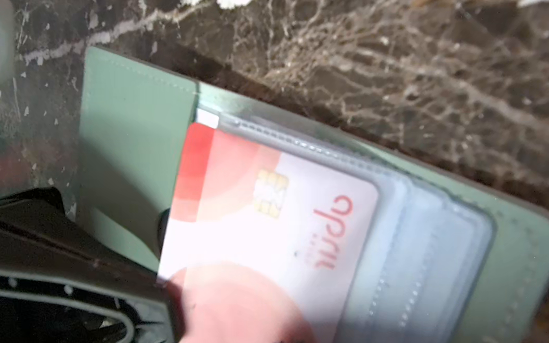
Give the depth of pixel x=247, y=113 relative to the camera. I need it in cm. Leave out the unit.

10.4

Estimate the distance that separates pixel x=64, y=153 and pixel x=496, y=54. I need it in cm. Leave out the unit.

21.0

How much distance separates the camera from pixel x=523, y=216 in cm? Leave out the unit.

6.5

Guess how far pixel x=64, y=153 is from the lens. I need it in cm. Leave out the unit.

20.1

